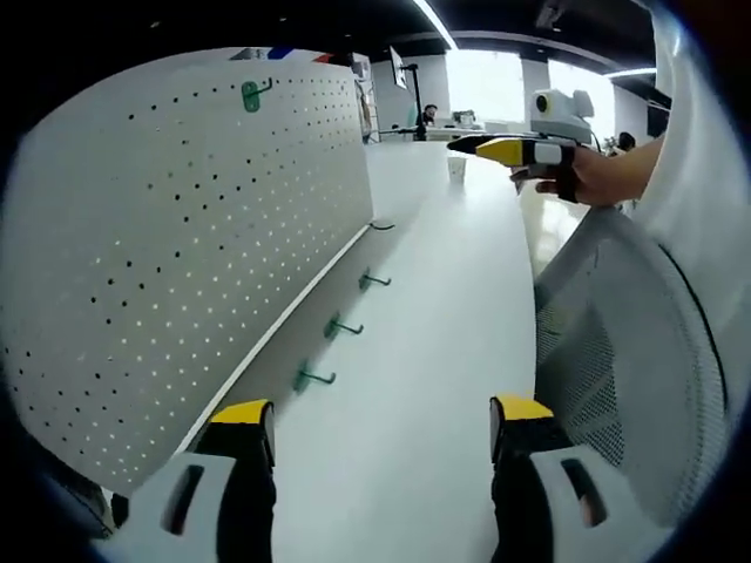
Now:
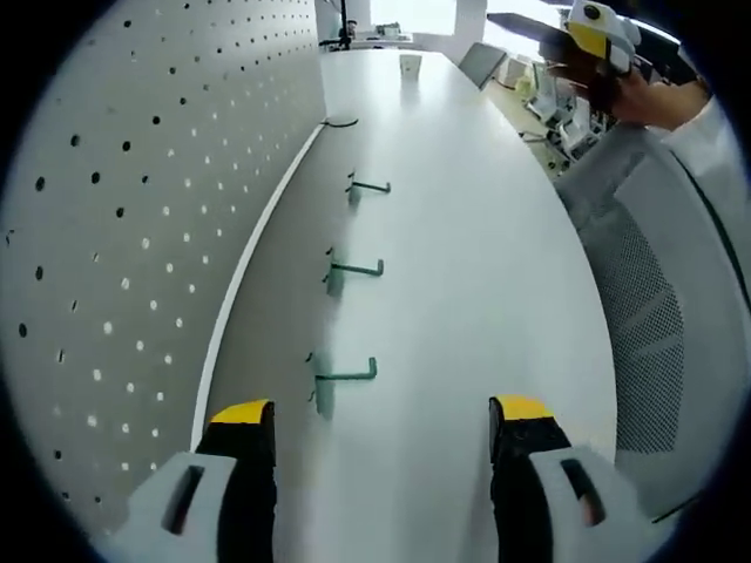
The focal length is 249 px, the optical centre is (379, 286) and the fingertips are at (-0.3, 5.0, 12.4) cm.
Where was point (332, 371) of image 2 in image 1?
[311, 372]
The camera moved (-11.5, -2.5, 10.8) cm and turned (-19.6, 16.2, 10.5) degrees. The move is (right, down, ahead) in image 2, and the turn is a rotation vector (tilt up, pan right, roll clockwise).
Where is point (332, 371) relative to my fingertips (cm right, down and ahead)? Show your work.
Match in image 1: (311, 372)
Lens distortion: small
Without the rotation = (311, 372) rotated by (19.6, -16.2, -10.5) degrees = (245, 306)
Parallax in x = 245 - 332 = -87 px
Pixels from centre = 245 - 379 = -134 px
Depth = (focal length * move right - pixels from centre * move ahead) / parallax = (249 * (-11.5) - (-134) * 10.8) / (-87) = (-2863.5 - (-1447.2)) / (-87) = -1416.3 / (-87) = 16.3 cm
Right of the camera ~ -3.3 cm
Down from the camera ~ 5.8 cm
From the fingertips = (right, down, depth) - fingertips = (-3.3, 5.8, 16.3) - (-0.3, 5.0, 12.4) = (-3.0, 0.8, 3.9) cm
Would closing now pinch that exact spot? no
